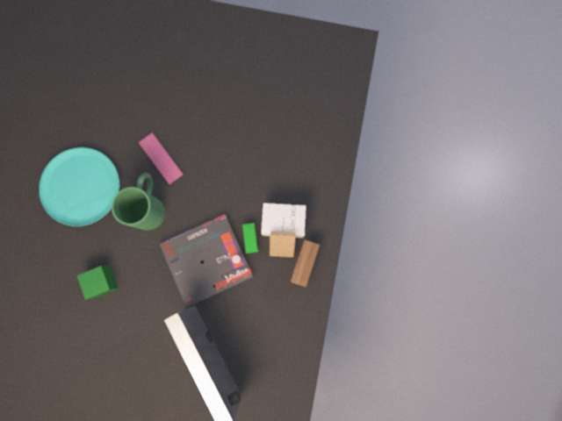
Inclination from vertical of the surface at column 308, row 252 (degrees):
90
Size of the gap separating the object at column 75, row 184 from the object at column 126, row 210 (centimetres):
3.2
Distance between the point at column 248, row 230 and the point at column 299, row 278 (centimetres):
13.9
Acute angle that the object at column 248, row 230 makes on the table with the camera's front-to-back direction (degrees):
8
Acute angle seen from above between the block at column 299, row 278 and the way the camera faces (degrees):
18
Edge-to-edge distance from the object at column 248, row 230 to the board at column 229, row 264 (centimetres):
0.7
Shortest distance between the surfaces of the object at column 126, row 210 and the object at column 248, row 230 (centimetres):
16.0
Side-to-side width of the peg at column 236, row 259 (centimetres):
1.5
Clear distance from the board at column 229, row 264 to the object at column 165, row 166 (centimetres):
10.6
